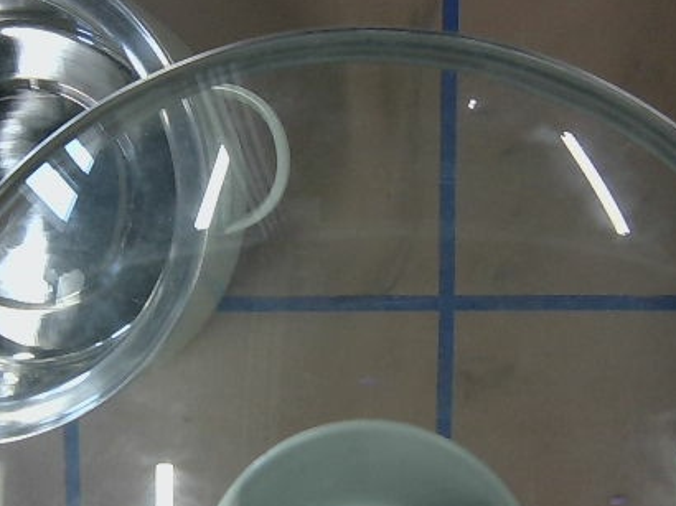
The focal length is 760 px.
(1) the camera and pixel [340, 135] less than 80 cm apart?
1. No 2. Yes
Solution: 2
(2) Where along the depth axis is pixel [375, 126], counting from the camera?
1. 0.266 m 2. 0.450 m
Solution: 2
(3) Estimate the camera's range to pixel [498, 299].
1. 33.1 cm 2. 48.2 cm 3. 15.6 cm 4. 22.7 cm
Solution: 2
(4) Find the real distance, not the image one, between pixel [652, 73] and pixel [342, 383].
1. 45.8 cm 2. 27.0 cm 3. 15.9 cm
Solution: 2
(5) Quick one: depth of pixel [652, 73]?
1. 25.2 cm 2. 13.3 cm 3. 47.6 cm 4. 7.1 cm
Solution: 3
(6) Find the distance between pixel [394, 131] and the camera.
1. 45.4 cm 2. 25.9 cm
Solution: 1
